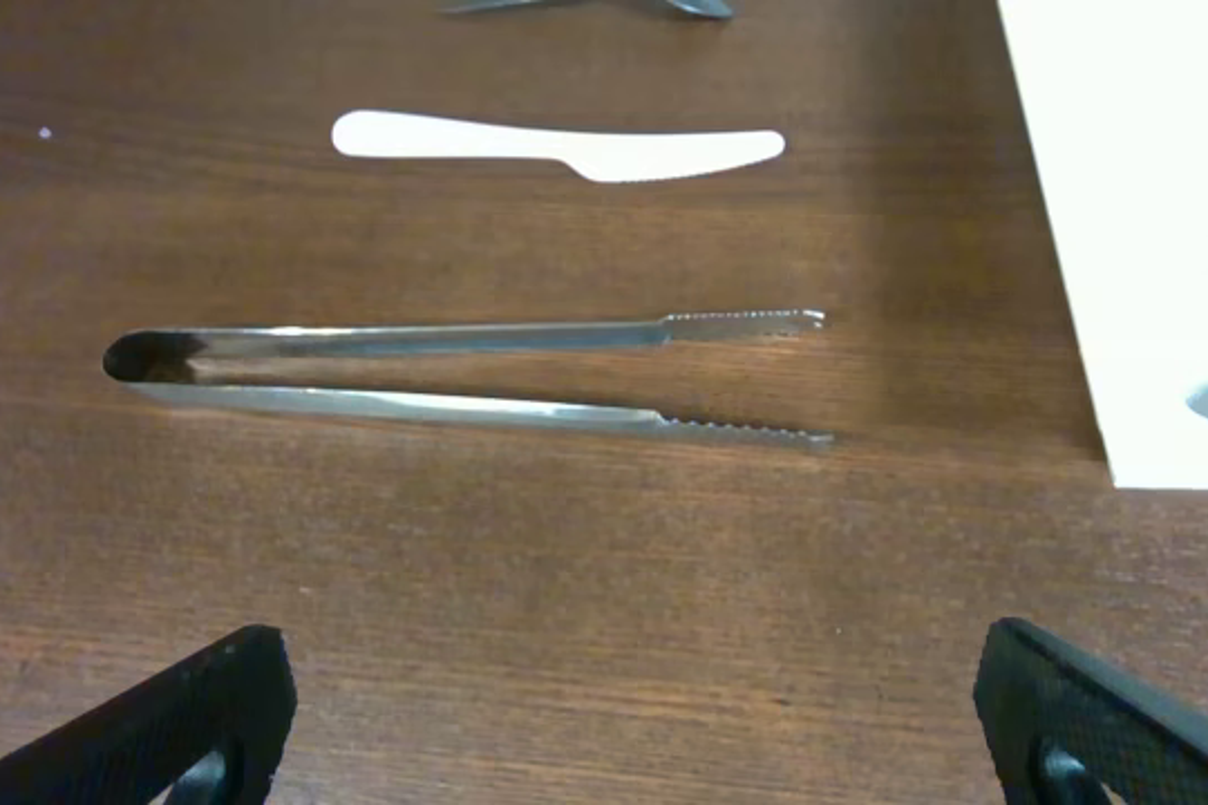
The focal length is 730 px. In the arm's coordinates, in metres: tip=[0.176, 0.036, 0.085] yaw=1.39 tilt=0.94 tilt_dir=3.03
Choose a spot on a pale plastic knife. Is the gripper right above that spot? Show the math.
Pale plastic knife: at (381, 135)
Going straight down, the gripper lands at: (673, 719)
Gap right in the image ~ -0.113 m
Gap up in the image ~ 0.214 m
Image right, in the arm's axes = (cos(yaw), sin(yaw)) = (cos(1.39), sin(1.39)) = (0.180, 0.984)
Image up, in the arm's axes = (-sin(yaw), cos(yaw)) = (-0.984, 0.180)
Move = gap right * image right + gap up * image up = -0.113 * (0.180, 0.984) + 0.214 * (-0.984, 0.180) = (-0.231, -0.073) m
Goal = tip + move = (0.176, 0.036) + (-0.231, -0.073) = (-0.055, -0.037) m
Distance to move = sqrt((-0.231)**2 + (-0.073)**2) = 0.242 m
Lined up (within 0.02 m)? 0.242 >= 0.02, so no
